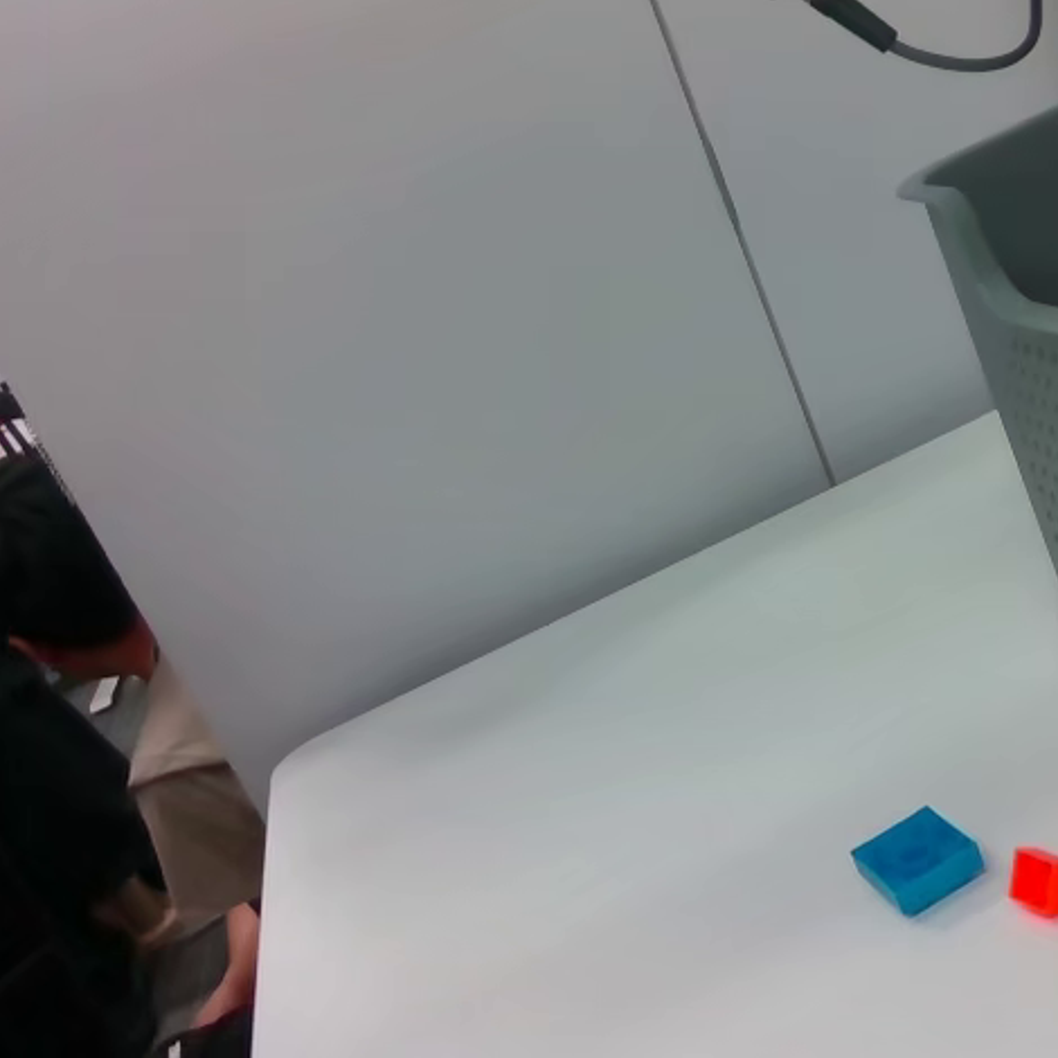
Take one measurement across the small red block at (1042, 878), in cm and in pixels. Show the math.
True span ≈ 1.9 cm
Endpoints: (1032, 911), (1051, 853)
Span in the image = √((1051 − 1032)² + (911 − 853)²) = 61 px
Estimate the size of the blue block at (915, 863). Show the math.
True span ≈ 3.3 cm
Endpoints: (877, 887), (961, 835)
Span in the image = √((961 − 877)² + (887 − 835)²) = 99 px
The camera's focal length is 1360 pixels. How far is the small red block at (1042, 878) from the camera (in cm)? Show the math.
Depth = focal length × true span ÷ span in the image = 1360 × 1.9 ÷ 61 = 42.4 cm
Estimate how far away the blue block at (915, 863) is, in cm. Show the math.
Depth = focal length × true span ÷ span in the image = 1360 × 3.3 ÷ 99 = 45.3 cm
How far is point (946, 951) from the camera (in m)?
0.423
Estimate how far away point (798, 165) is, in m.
0.806
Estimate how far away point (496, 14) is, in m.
0.736
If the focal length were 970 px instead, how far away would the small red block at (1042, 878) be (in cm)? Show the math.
Depth = focal length × true span ÷ span in the image = 970 × 1.9 ÷ 61 = 30.2 cm
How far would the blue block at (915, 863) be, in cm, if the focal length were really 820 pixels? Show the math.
Depth = focal length × true span ÷ span in the image = 820 × 3.3 ÷ 99 = 27.3 cm
